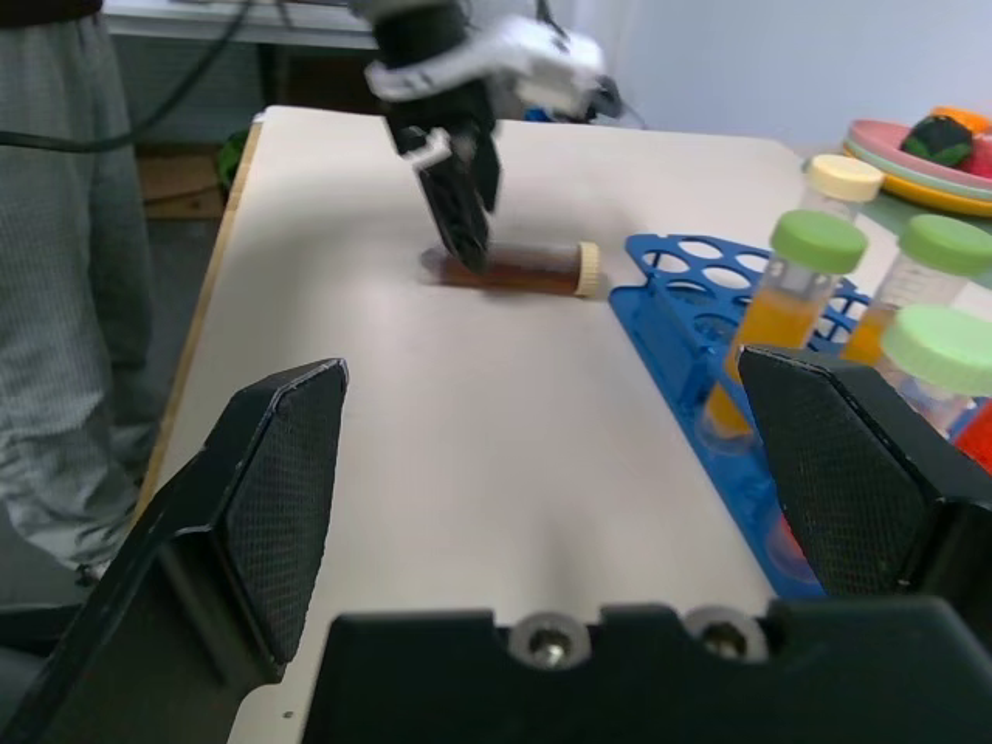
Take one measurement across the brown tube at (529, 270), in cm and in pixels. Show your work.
Actual size ≈ 10.2 cm
Edge pixels: (431, 270), (599, 270)
Apparent size = 599 - 431 = 168 px
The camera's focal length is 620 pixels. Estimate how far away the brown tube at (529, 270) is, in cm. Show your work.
Depth = focal length × actual size / apparent size = 620 × 10.2 / 168 = 37.6 cm
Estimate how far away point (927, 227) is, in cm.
24.7
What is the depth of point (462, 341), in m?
0.331
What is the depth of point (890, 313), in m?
0.263
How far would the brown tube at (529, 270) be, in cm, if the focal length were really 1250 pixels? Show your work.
Depth = focal length × actual size / apparent size = 1250 × 10.2 / 168 = 75.9 cm
